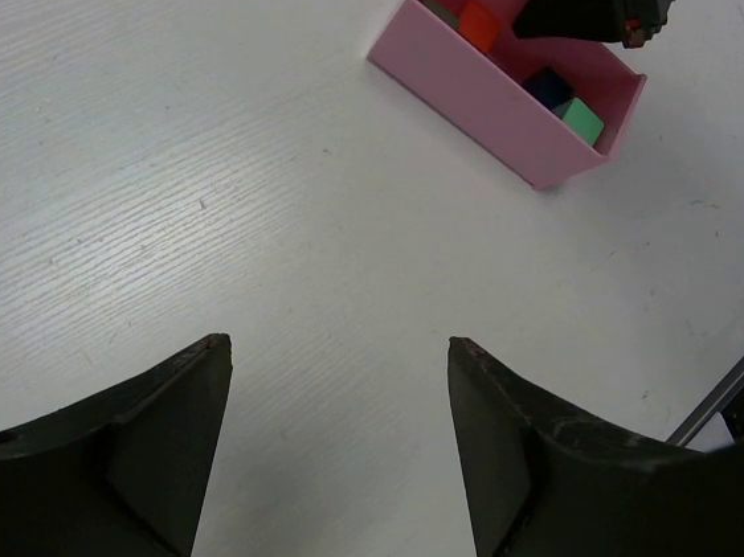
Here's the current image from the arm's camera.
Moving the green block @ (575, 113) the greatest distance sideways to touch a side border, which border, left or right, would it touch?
Left.
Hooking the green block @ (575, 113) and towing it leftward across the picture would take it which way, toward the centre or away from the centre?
Toward the centre.
